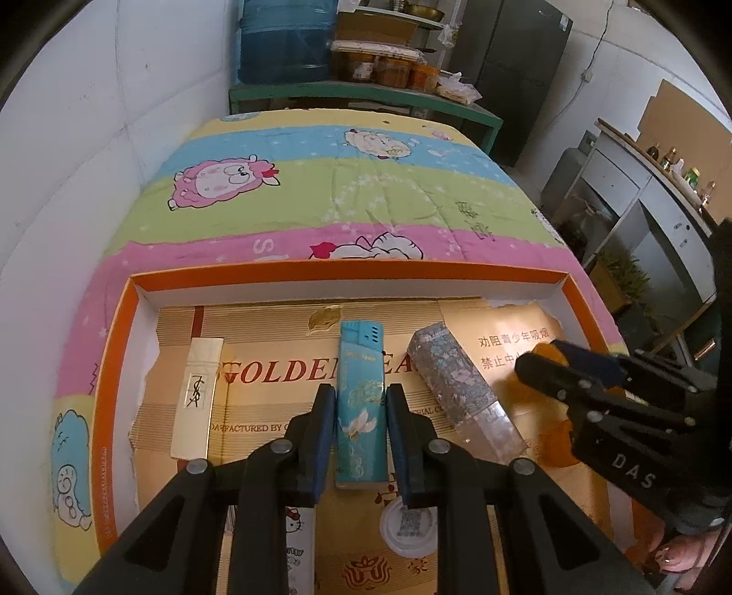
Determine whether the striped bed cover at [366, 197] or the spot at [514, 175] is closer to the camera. That would be the striped bed cover at [366, 197].
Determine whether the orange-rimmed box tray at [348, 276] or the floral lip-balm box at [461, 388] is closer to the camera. That would be the floral lip-balm box.
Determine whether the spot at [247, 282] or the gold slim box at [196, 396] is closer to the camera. That would be the gold slim box at [196, 396].
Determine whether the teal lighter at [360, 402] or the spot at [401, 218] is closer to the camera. That would be the teal lighter at [360, 402].
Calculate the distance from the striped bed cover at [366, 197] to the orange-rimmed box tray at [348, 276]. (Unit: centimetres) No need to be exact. The distance is about 12 centimetres.
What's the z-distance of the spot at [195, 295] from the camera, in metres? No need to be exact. About 0.14 metres.
